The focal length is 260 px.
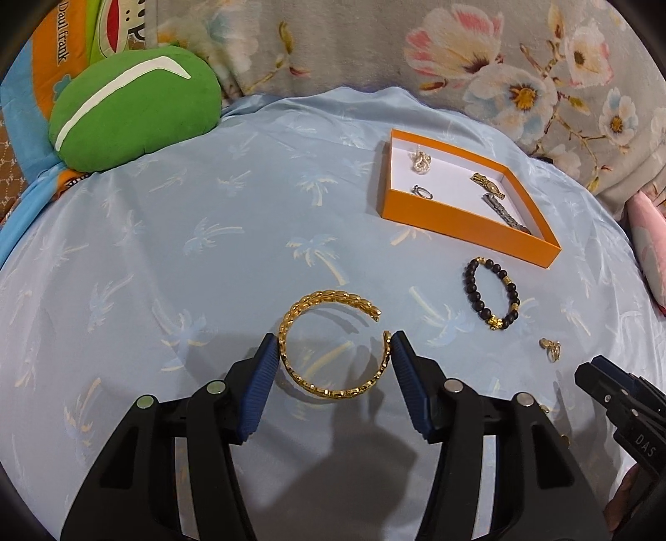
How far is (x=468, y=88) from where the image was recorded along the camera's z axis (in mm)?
354

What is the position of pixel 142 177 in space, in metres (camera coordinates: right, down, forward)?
(-0.246, -0.120, 0.246)

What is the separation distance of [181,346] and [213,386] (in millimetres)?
70

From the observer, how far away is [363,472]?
92 mm

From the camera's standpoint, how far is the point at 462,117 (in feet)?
1.17

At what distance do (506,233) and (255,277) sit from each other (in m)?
0.22

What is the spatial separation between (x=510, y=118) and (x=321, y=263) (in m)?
0.53

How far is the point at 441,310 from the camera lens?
0.16 metres

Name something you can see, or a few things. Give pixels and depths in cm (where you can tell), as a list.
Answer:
- gold watch [487, 183]: 30.9 cm
- green plush cushion [133, 108]
- pale blue palm-print cloth [166, 249]: 17.1 cm
- silver-banded watch [502, 210]: 26.7 cm
- open cuff bangle [333, 345]
- orange box [458, 214]: 20.3 cm

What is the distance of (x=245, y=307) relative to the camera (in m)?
0.15

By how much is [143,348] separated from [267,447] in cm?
9.2

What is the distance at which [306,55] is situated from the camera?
348 millimetres

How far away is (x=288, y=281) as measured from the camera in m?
0.17

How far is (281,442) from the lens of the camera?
0.10m

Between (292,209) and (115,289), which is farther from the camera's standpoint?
(292,209)

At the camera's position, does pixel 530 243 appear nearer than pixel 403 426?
No

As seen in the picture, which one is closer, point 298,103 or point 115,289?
point 115,289

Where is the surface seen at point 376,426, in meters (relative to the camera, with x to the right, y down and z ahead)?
(0.021, 0.078, 0.109)
